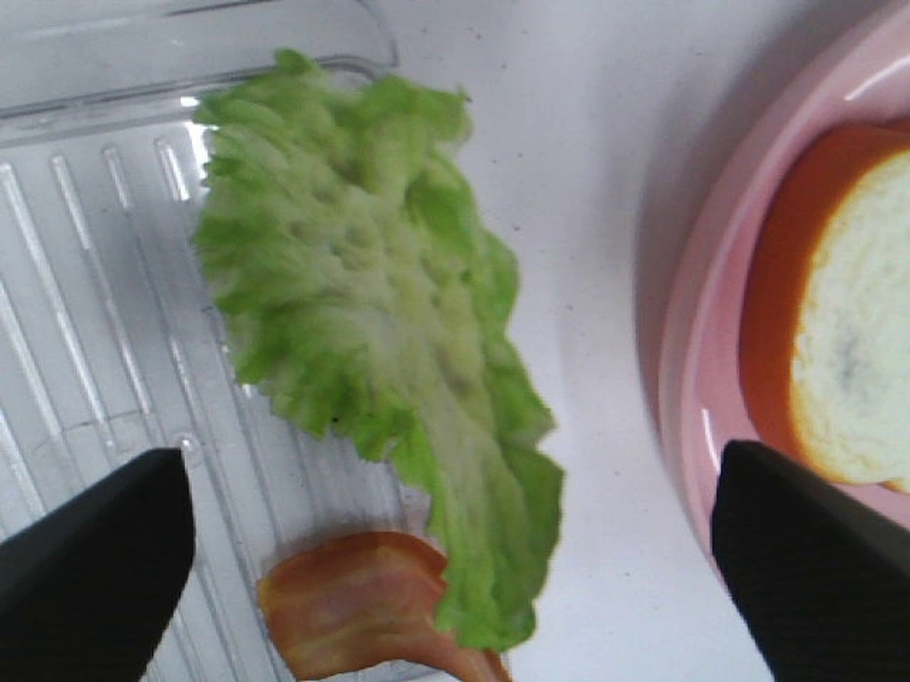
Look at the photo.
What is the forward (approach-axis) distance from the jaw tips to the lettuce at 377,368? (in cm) 4.6
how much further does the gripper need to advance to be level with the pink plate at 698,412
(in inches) 2.5
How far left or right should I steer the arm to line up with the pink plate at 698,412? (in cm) 6.7 to the right
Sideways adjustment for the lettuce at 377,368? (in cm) 1.7 to the left
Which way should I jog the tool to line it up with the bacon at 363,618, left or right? left
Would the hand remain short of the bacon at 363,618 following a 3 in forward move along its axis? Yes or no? no
